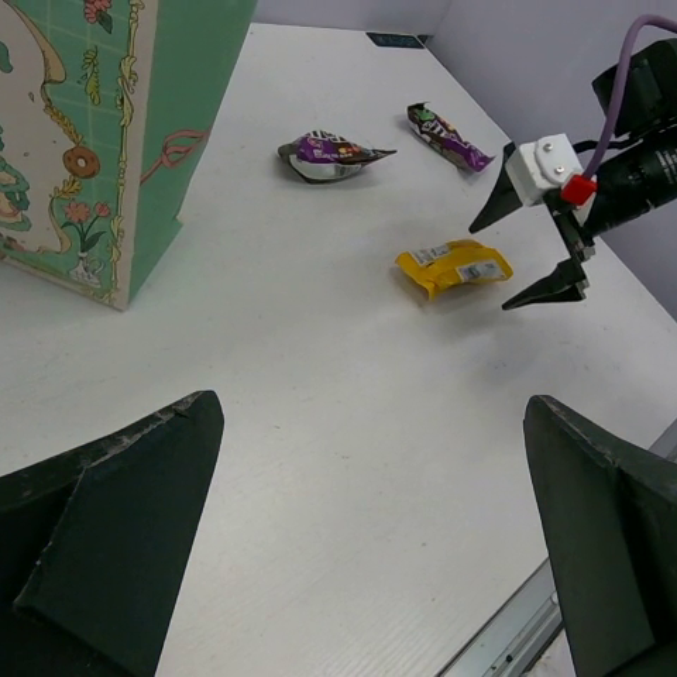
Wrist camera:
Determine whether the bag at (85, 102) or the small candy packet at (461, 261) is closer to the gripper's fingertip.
Of the bag and the small candy packet at (461, 261), the one with less distance to the fingertips is the bag.

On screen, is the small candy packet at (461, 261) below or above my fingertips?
The small candy packet at (461, 261) appears above the fingertips in the image.

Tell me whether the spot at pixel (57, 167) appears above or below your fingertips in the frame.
In the frame, the spot at pixel (57, 167) is above the fingertips.

